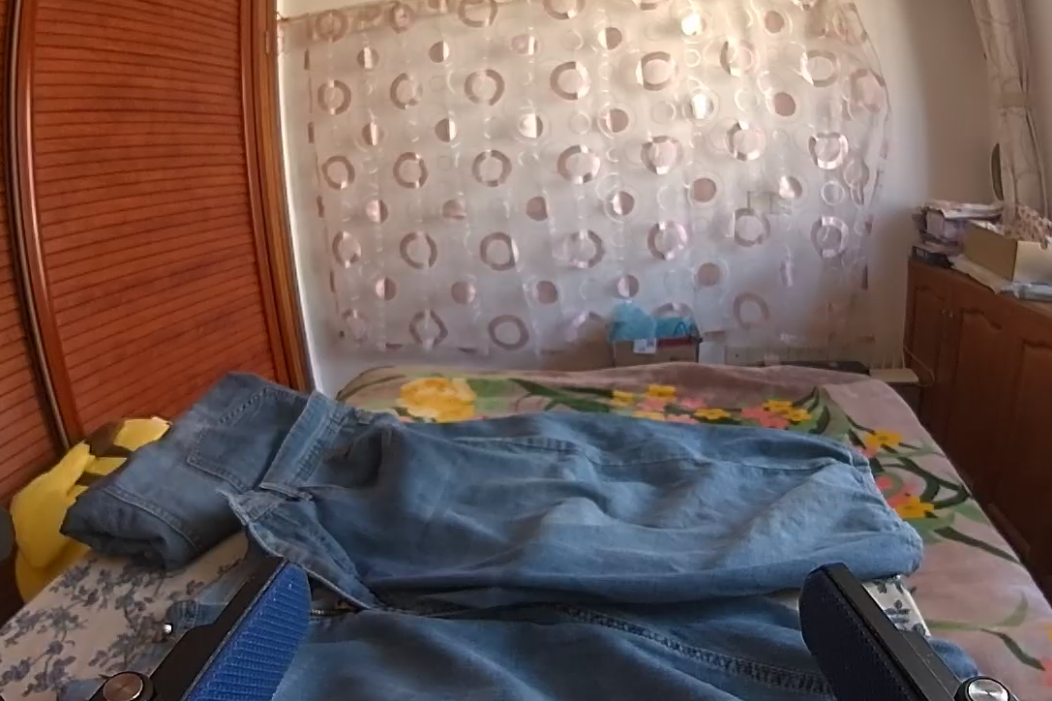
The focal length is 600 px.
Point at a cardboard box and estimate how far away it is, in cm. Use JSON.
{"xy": [626, 350], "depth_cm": 207.8}
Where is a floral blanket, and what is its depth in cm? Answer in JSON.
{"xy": [94, 621], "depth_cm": 33.3}
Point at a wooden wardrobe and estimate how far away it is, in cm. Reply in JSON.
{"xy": [77, 167], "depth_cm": 73.3}
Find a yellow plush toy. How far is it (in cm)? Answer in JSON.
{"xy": [56, 494], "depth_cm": 61.6}
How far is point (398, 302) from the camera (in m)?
2.312
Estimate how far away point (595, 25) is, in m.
1.860
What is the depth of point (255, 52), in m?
1.190
